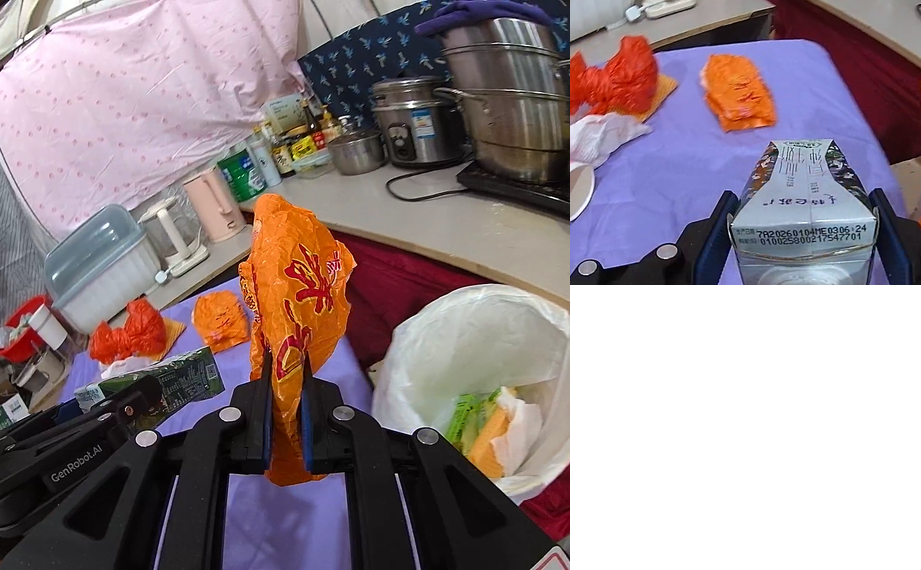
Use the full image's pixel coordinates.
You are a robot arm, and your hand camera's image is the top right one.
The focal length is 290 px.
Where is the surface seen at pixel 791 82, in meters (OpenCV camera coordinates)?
(0.071, -0.094, 0.438)

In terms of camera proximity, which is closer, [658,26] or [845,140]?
[845,140]

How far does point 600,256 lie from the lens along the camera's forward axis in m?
0.269

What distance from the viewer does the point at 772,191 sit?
4.20 inches

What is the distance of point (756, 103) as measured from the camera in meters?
0.367

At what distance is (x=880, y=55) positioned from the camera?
55.3 cm

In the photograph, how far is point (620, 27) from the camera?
2.160 feet

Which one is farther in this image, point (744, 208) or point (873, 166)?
point (873, 166)

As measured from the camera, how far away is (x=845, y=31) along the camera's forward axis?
61.8cm

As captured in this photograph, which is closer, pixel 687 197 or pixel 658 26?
pixel 687 197

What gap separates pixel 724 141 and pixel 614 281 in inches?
11.59

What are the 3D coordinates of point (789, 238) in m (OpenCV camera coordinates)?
(0.013, 0.030, 0.086)

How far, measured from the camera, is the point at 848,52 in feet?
2.151

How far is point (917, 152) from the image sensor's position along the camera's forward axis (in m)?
0.618

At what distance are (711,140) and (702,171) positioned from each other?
48 mm

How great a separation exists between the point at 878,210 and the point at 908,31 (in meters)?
0.527

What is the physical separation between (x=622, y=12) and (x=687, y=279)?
0.738m
